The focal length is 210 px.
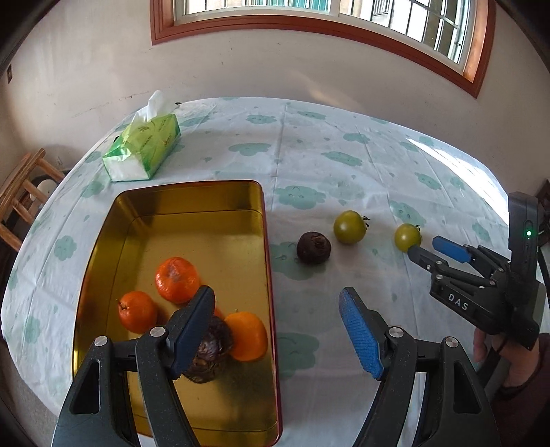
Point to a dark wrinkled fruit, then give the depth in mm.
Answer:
(211,347), 123 mm

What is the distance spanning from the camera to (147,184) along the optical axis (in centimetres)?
27.7

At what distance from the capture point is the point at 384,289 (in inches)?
7.97

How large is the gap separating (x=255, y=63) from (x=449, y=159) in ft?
2.54

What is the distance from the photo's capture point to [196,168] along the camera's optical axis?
299mm

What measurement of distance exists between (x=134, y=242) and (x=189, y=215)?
7.9 cm

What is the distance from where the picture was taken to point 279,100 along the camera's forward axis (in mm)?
476

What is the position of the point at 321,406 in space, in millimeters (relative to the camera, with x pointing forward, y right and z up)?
(134, 39, -150)

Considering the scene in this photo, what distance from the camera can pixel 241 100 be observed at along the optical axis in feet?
1.53

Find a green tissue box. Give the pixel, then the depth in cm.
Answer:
(143, 151), 25.1 cm

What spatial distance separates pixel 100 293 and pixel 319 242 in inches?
9.29

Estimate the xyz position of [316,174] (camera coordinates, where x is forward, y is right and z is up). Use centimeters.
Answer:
(30.2, 5.9, 8.6)

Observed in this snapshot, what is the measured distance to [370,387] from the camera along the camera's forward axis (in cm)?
14.3

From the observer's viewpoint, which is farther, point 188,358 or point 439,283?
point 439,283

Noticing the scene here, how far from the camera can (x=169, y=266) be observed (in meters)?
0.17

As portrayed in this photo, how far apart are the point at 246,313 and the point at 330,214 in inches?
6.40

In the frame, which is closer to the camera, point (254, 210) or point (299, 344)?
point (299, 344)

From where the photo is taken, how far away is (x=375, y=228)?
0.822 feet

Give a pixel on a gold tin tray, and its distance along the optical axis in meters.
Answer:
(192,199), 0.226 meters
